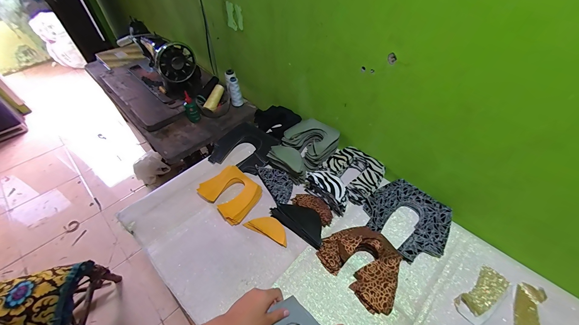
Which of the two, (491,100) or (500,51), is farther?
(491,100)

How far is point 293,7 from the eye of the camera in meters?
0.673

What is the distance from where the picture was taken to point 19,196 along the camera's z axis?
5.579ft

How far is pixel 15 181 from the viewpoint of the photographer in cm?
186.0

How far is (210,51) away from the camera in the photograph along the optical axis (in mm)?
1087

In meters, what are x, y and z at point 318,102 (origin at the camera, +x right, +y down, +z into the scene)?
(0.092, -0.193, 0.796)

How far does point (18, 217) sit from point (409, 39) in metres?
2.322

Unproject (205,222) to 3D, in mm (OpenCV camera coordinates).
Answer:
(-225, 161, 659)

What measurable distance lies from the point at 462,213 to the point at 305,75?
576mm

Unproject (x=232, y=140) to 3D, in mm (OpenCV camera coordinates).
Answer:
(-188, -74, 824)

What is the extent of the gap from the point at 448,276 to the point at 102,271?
1.352 m

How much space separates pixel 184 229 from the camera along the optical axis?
0.651m

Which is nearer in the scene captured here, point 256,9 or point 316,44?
point 316,44

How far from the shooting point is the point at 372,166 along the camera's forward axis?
71.7 cm

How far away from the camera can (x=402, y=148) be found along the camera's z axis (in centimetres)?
65.8

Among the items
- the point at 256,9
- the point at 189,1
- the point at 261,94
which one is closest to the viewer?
the point at 256,9

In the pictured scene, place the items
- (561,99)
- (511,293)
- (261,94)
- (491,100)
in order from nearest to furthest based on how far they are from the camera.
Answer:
1. (561,99)
2. (491,100)
3. (511,293)
4. (261,94)

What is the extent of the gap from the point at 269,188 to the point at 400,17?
498 mm

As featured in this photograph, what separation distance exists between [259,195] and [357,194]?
27.3 cm

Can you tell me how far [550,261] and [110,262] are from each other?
5.797 feet

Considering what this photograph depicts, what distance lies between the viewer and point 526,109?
1.367 ft

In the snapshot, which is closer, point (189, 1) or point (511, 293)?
point (511, 293)

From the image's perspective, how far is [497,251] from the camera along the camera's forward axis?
1.960ft
